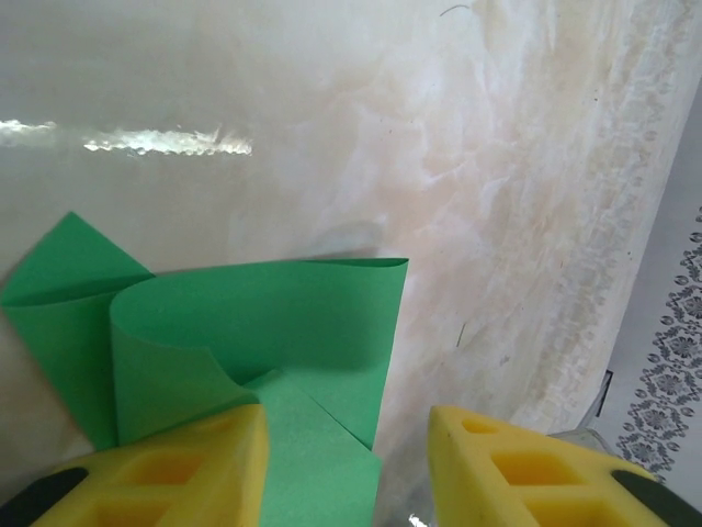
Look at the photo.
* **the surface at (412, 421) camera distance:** 15.7 centimeters.
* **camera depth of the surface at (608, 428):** 66.6 centimeters.
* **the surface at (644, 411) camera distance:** 63.1 centimeters.
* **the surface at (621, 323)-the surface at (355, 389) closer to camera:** The surface at (355, 389).
